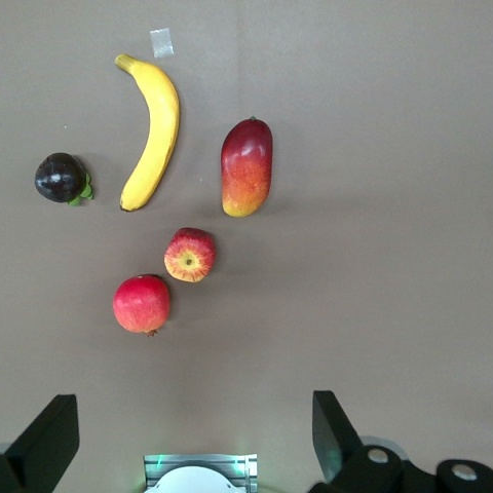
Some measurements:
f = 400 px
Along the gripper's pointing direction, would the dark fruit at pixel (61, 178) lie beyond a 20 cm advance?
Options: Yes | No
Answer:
Yes
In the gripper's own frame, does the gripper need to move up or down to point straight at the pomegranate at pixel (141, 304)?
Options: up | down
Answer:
down
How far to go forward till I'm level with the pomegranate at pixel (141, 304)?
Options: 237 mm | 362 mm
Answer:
362 mm
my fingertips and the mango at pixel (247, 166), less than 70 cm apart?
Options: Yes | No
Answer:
Yes
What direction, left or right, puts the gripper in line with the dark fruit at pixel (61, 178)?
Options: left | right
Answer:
left
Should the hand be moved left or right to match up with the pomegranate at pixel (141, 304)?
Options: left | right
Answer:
left
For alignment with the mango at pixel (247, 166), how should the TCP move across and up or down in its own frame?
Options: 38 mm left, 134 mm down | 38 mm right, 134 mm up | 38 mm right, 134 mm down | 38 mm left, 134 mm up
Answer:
38 mm right, 134 mm up
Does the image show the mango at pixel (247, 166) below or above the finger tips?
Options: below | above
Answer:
above
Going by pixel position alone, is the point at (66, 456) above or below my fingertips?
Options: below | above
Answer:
below
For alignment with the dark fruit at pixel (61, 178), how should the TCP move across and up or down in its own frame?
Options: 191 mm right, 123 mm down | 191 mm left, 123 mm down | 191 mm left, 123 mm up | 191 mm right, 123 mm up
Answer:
191 mm left, 123 mm up
